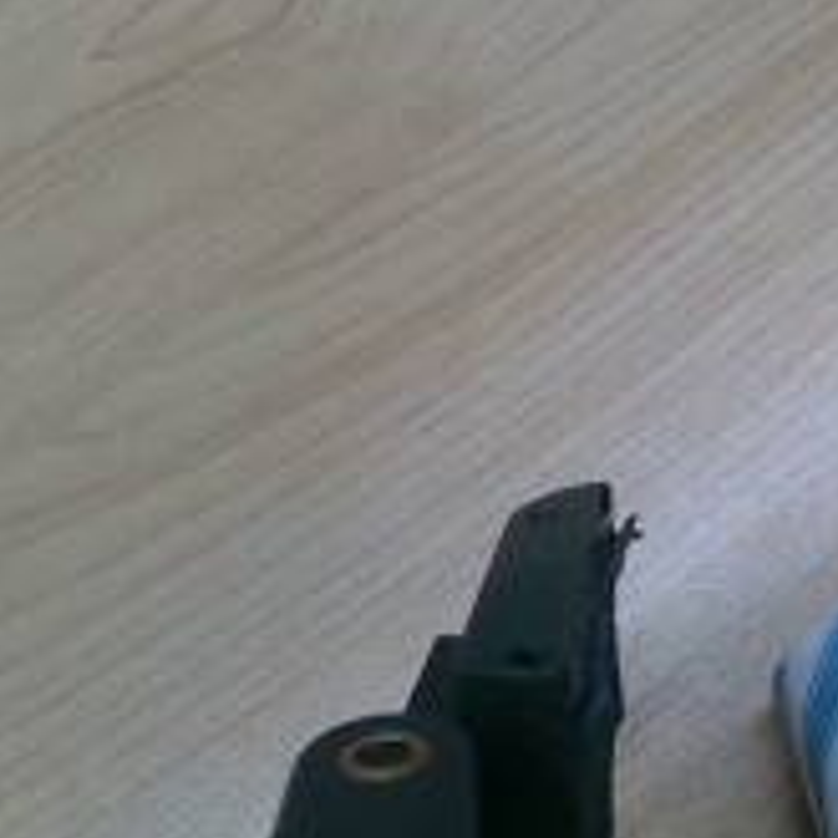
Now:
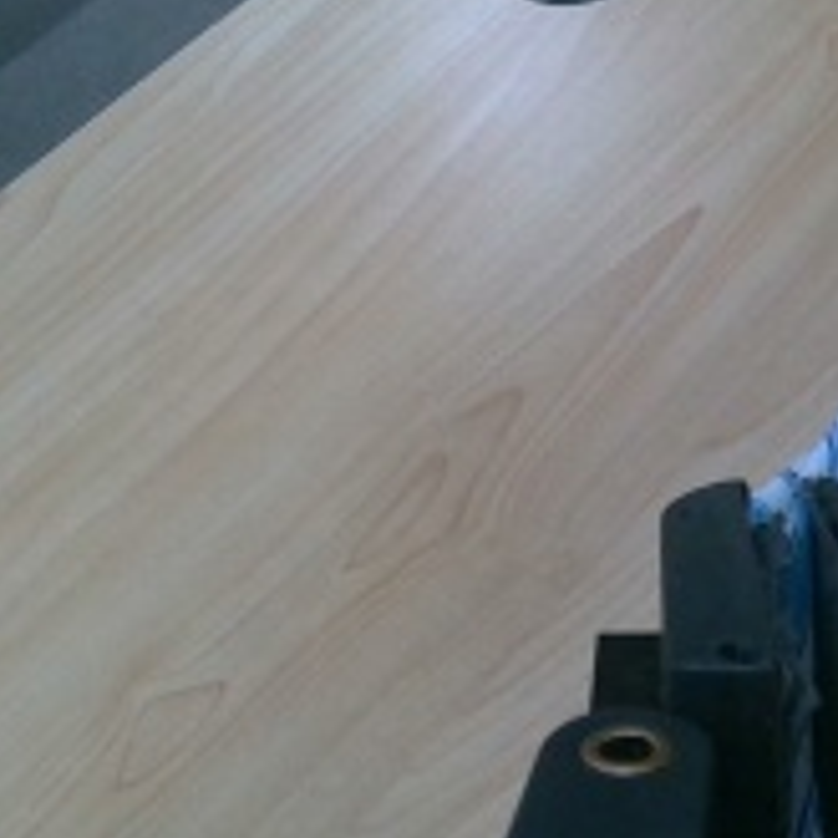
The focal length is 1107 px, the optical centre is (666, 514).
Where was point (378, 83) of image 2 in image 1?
out of view
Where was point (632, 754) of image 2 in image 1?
on the gripper
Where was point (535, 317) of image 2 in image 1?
out of view
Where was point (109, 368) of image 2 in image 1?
out of view
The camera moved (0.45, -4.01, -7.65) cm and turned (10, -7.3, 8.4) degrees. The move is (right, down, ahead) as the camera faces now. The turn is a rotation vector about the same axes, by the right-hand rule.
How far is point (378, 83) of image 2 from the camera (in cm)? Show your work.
Same point in image 1: out of view, so can't triangulate
Estimated depth ≈ 33.6 cm
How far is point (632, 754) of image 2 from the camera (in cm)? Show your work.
Same point in image 1: it moves with the camera, so can't triangulate
Estimated depth ≈ 7.3 cm
